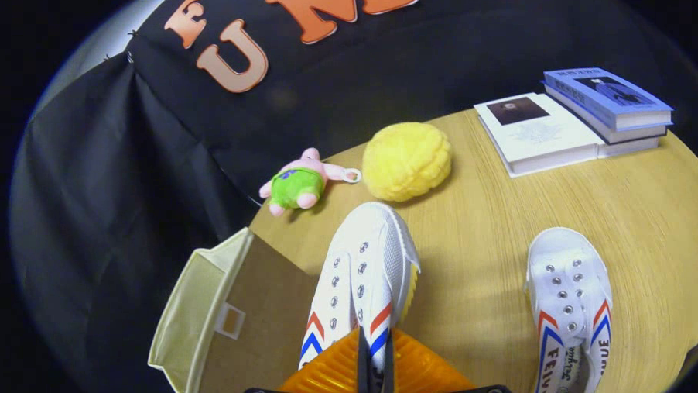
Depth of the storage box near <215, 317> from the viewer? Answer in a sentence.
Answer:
From where the picture was taken, the storage box near <215, 317> is about 19.6 cm away.
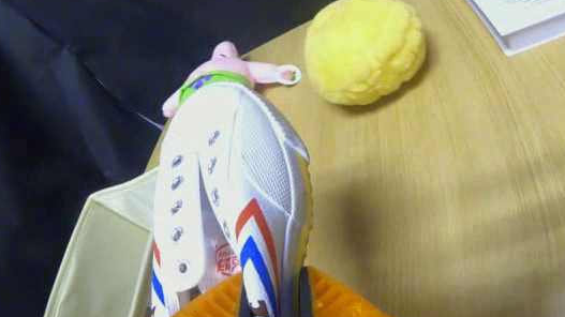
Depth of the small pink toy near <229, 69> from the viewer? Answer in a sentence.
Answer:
From where the picture was taken, the small pink toy near <229, 69> is about 57.7 cm away.
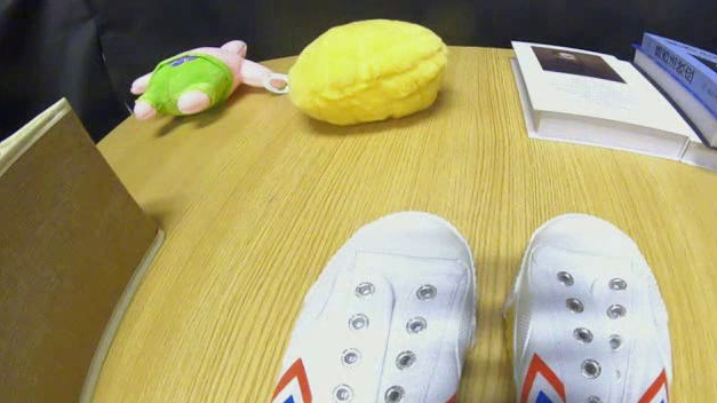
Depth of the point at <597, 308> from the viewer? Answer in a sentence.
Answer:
From where the picture was taken, the point at <597, 308> is about 13.9 cm away.
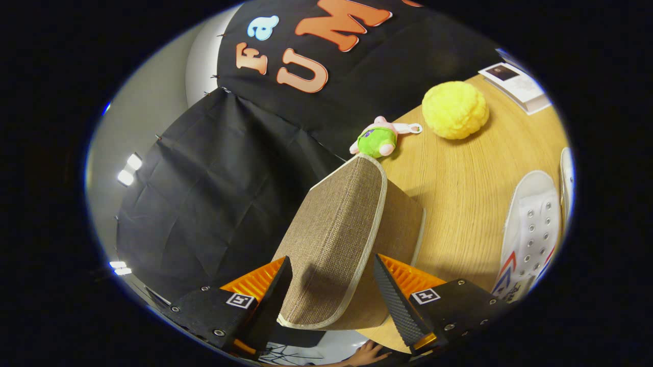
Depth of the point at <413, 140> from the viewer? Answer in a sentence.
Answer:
From where the picture was taken, the point at <413, 140> is about 44.1 cm away.
